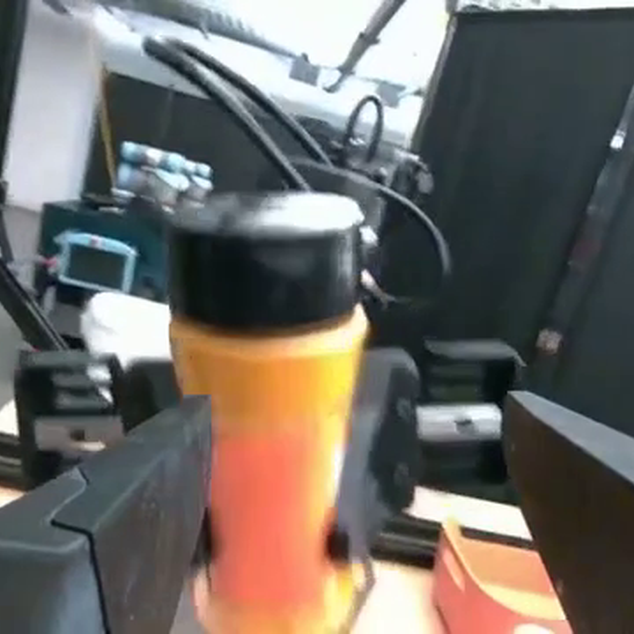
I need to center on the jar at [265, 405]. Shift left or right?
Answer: Left.
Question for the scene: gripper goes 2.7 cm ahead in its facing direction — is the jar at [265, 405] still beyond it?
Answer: No.
